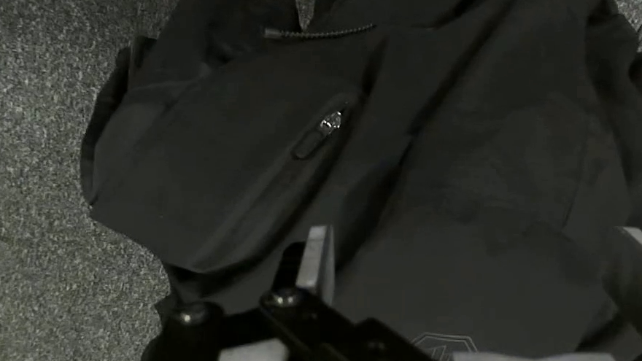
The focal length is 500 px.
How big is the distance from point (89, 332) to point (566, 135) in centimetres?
132.6

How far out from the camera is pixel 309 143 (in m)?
0.293

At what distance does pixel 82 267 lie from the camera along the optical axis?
123.6 centimetres

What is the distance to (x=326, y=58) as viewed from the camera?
0.309 meters

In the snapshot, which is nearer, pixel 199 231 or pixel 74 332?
pixel 199 231

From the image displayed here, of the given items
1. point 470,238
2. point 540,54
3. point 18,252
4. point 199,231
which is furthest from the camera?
point 18,252

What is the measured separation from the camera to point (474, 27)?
0.294m

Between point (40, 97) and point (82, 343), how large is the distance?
63.4cm

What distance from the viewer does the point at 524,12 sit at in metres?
0.286

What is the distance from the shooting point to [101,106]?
1.209ft

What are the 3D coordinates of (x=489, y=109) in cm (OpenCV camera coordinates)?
(9.2, -3.9, 26.4)

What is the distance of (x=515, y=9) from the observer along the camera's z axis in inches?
11.25

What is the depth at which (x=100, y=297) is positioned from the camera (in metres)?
1.271

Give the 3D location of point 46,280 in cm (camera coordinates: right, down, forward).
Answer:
(-64.4, 23.7, 125.2)

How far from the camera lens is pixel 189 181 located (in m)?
0.300

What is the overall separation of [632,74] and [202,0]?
330 mm

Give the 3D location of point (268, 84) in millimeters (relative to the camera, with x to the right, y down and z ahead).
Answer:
(-30, -57, 303)

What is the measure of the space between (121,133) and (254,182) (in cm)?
8.3

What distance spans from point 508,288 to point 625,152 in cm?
12.3

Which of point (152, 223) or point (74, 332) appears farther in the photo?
point (74, 332)

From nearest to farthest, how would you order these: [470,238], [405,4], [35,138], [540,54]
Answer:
[470,238] → [540,54] → [405,4] → [35,138]

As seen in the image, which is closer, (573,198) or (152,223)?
(573,198)

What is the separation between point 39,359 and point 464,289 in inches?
54.90
